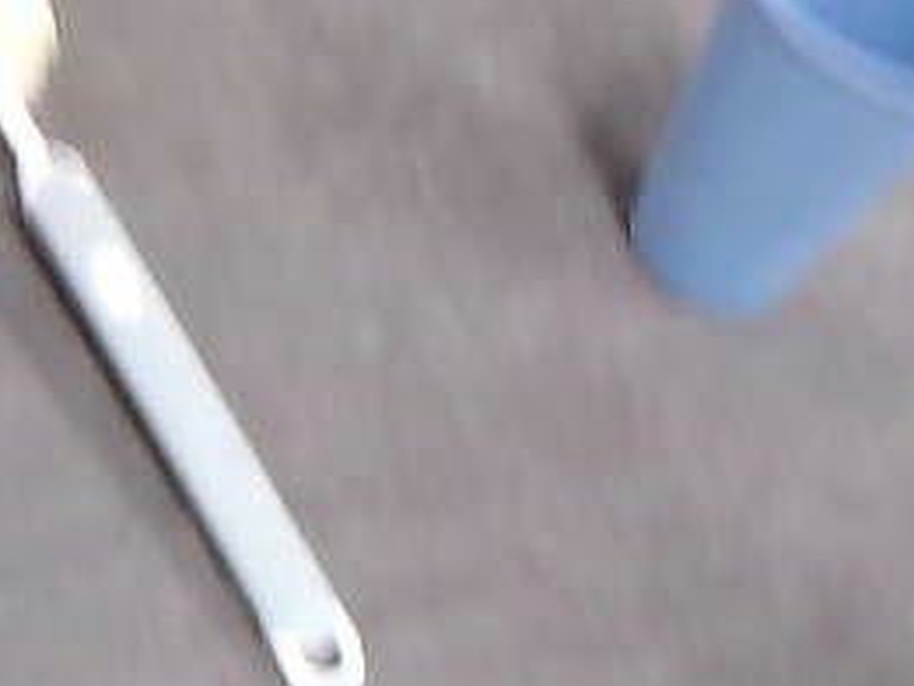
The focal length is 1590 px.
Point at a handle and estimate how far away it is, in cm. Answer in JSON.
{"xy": [309, 631], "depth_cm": 37.2}
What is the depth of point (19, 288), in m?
0.409
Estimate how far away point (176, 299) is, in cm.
42.5
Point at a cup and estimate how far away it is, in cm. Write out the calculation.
Location: (824, 141)
Endpoints: (689, 69), (912, 162)
Span in pixels = √((912 - 689)² + (162 - 69)²) = 242 px
True span ≈ 7.0 cm
Distance = focal length × true span / span in pixels = 1590 × 7.0 / 242 = 46.0 cm
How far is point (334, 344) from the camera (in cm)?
43.7
